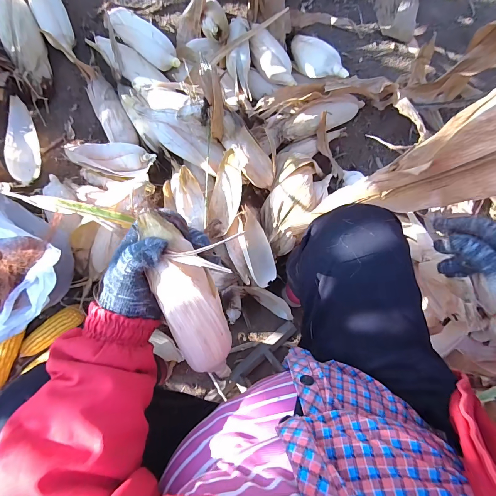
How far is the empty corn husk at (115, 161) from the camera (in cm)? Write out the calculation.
Edge pixels: (63, 148), (155, 161)
Real size ≈ 19.4 cm
Size in the image = sqrt((155 - 63)^2 + (161 - 148)^2) = 93 px
Focal length ≈ 300 px
Depth = focal length * real size / size in the image = 300 * 19.4 / 93 = 62.6 cm
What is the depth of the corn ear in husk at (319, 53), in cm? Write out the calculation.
Edge pixels: (293, 38), (348, 76)
Real size ≈ 15.7 cm
Size in the image = sqrt((348 - 293)^2 + (76 - 38)^2) = 67 px
Depth = focal length * real size / size in the image = 300 * 15.7 / 67 = 70.3 cm
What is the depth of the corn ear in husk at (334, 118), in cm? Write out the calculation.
Edge pixels: (281, 131), (363, 102)
Real size ≈ 20.6 cm
Size in the image = sqrt((363 - 281)^2 + (131 - 102)^2) = 87 px
Depth = focal length * real size / size in the image = 300 * 20.6 / 87 = 71.0 cm
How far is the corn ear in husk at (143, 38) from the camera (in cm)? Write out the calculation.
Edge pixels: (109, 10), (179, 66)
Real size ≈ 20.7 cm
Size in the image = sqrt((179 - 109)^2 + (66 - 10)^2) = 90 px
Depth = focal length * real size / size in the image = 300 * 20.7 / 90 = 69.0 cm
